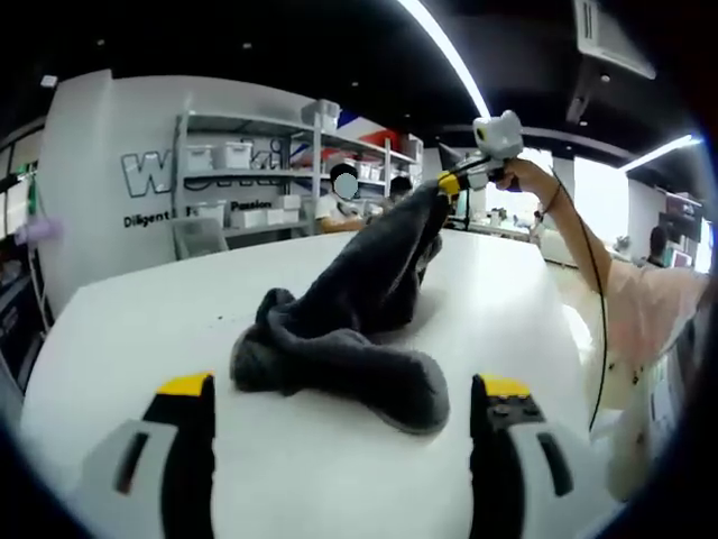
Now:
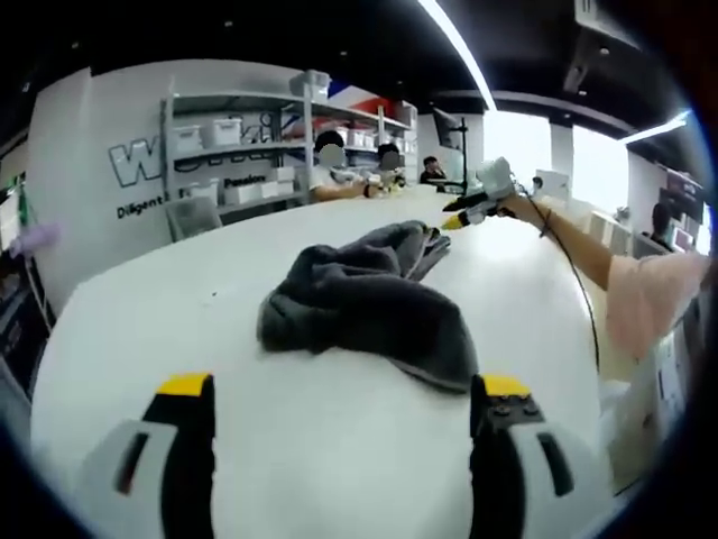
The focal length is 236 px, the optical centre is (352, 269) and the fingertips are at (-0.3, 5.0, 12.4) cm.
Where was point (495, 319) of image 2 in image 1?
[487, 351]
